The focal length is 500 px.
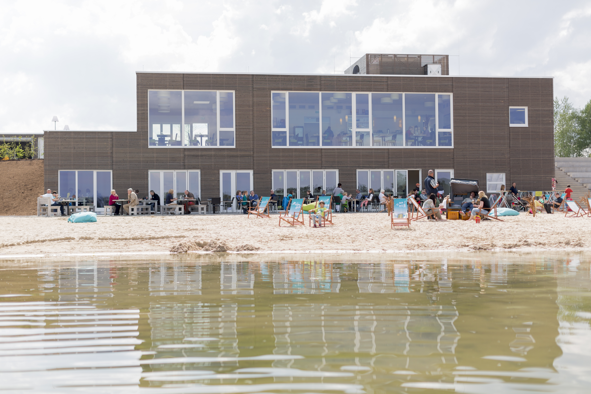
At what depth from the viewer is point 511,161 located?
2386 cm

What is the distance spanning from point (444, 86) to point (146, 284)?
819 inches

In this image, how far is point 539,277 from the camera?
6.25 metres

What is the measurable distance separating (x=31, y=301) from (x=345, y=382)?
3.54 meters

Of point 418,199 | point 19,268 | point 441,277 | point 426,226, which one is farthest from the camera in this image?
point 418,199

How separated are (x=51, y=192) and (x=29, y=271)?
51.5 feet

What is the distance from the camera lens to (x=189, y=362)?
2.95m

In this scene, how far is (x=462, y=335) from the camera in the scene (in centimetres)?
347

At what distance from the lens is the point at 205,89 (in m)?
22.5

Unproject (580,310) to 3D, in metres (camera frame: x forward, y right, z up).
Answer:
(4.24, 2.42, -0.97)

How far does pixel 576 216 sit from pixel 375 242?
9.62 metres

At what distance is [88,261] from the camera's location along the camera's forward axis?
8492mm

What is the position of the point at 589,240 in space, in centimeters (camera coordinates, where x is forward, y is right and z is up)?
(1102, 649, -97)

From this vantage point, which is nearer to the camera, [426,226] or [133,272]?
[133,272]

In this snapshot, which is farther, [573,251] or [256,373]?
[573,251]

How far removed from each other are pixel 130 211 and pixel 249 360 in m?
17.4

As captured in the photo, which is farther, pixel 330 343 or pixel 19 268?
pixel 19 268

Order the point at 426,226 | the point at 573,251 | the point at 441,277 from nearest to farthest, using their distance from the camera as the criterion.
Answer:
the point at 441,277 < the point at 573,251 < the point at 426,226

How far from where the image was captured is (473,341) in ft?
10.9

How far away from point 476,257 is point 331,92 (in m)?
15.4

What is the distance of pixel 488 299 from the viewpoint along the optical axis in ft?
15.6

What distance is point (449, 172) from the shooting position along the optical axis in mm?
23625

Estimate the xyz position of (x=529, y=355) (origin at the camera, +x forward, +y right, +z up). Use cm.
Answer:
(301, 141, -96)
